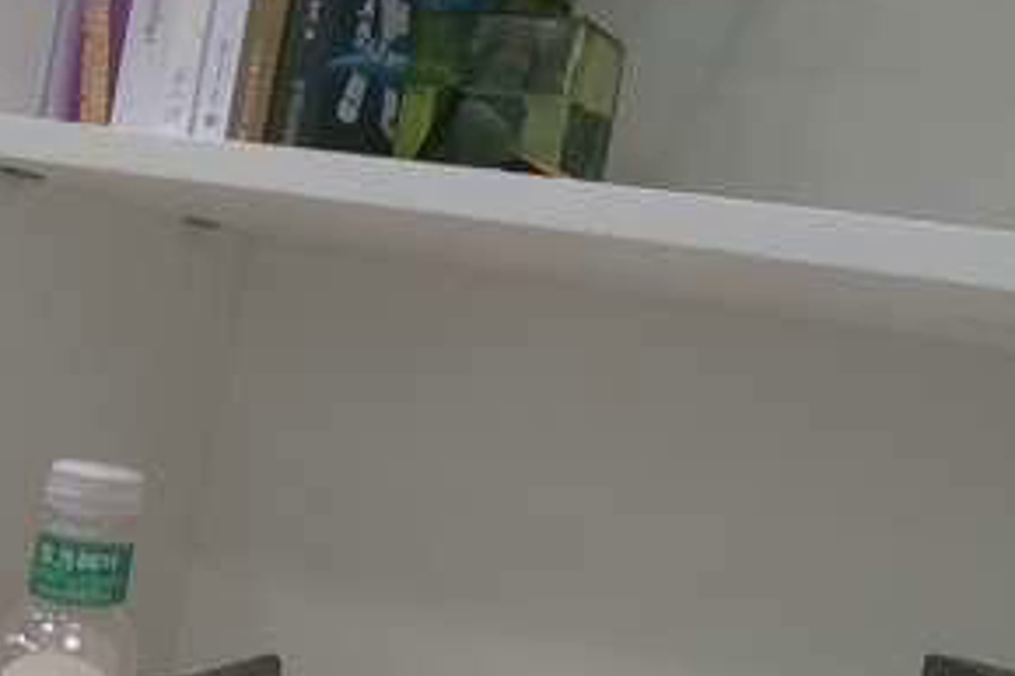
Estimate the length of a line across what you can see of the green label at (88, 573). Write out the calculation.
Physical size ≈ 3.8 cm
Edges: (34, 566), (127, 578)
Apparent size = √((127 - 34)² + (578 - 566)²) = 94 px
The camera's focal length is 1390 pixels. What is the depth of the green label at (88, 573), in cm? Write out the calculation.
Depth = focal length · physical size / apparent size = 1390 · 3.8 / 94 = 56.2 cm
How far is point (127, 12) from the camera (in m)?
0.641
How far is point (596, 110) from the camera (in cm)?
61.8
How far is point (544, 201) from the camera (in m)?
0.481
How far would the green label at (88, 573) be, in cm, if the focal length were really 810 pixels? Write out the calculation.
Depth = focal length · physical size / apparent size = 810 · 3.8 / 94 = 32.7 cm
